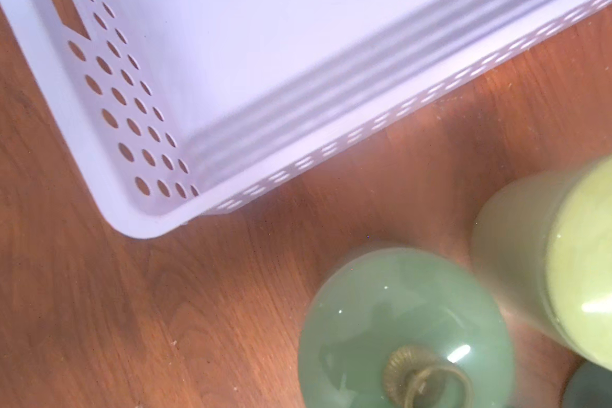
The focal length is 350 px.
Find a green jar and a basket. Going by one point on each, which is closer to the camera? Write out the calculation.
Green jar: at (404, 345), depth ≈ 11.9 cm
Basket: at (279, 22), depth ≈ 21.1 cm
Compare the depths: 11.9 < 21.1
Answer: green jar
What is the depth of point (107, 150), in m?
0.137
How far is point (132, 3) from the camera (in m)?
0.214
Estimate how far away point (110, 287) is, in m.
0.218
